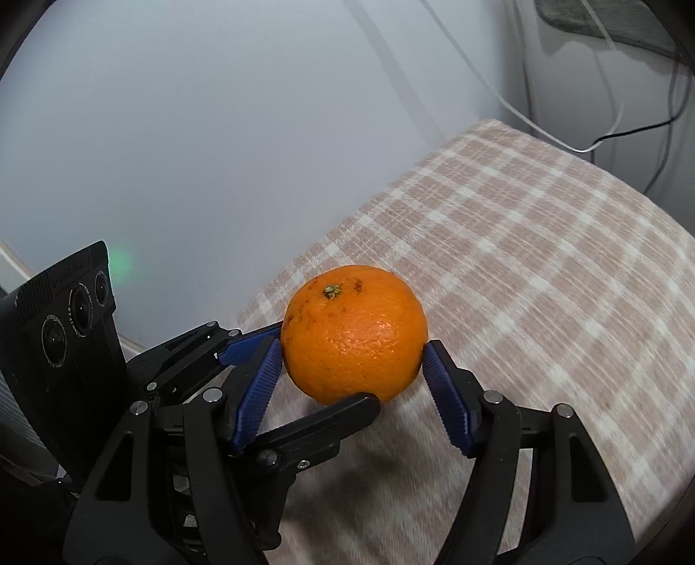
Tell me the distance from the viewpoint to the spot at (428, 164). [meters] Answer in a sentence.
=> In this image, the depth of the spot at (428, 164) is roughly 0.246 m.
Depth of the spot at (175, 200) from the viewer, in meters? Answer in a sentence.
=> The camera sees the spot at (175, 200) at a depth of 0.168 m.
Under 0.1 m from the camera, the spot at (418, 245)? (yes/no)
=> no
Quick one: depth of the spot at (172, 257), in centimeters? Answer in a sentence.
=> The spot at (172, 257) has a depth from the camera of 19.1 cm.
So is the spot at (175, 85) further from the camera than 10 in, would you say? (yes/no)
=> no
